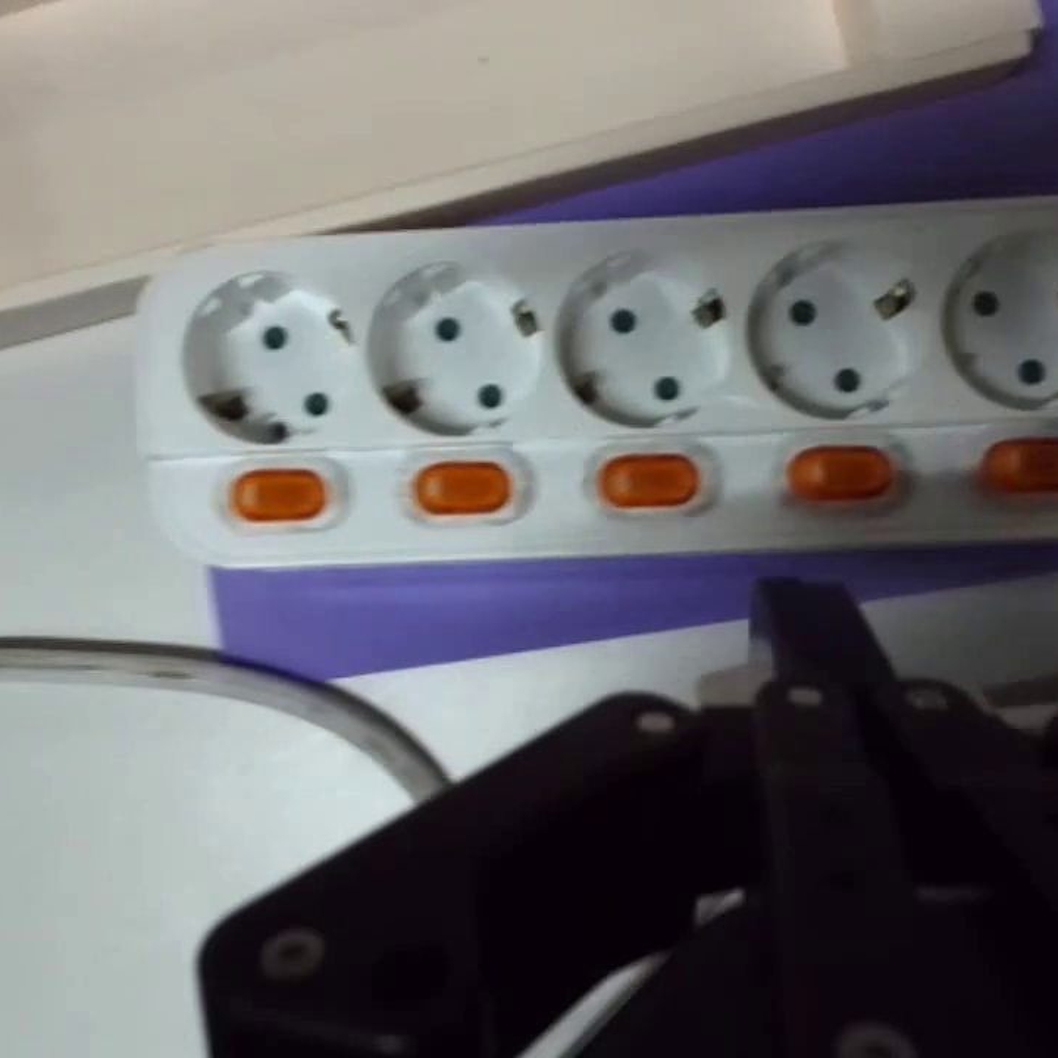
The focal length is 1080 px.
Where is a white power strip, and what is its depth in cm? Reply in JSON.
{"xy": [1048, 365], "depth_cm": 24.7}
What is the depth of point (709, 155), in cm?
26.8
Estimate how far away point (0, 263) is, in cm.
28.3
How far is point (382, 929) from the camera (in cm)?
8.8
